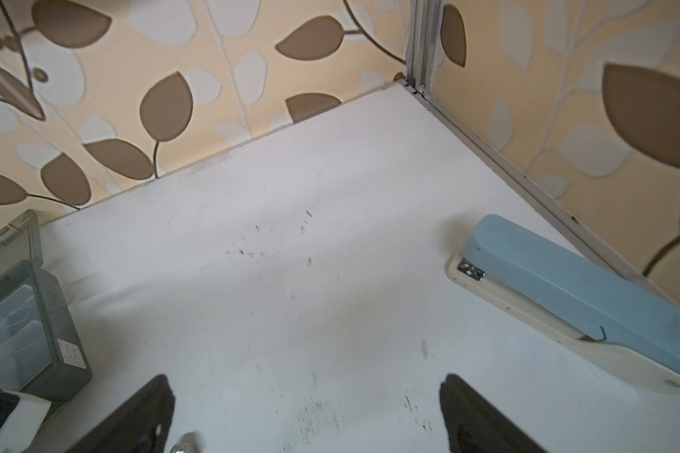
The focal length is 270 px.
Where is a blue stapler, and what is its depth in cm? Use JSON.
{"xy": [597, 313], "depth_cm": 18.5}
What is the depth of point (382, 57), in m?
0.48
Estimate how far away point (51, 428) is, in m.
0.28
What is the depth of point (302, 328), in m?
0.28
